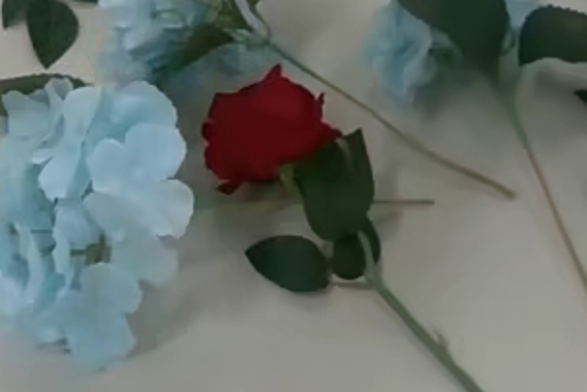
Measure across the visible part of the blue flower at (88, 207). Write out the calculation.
Physical size ≈ 14.9 cm
Opposite edges: (68, 353), (106, 89)
Apparent size = √((106 − 68)² + (353 − 89)²) = 267 px
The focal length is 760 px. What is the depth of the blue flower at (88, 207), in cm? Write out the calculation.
Distance from the camera = focal length × physical size ÷ apparent size = 760 × 14.9 ÷ 267 = 42.4 cm
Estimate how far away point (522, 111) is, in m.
0.559
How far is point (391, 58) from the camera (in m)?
0.533
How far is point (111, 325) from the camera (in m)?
0.417
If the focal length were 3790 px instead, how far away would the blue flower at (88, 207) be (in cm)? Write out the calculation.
Distance from the camera = focal length × physical size ÷ apparent size = 3790 × 14.9 ÷ 267 = 211.5 cm
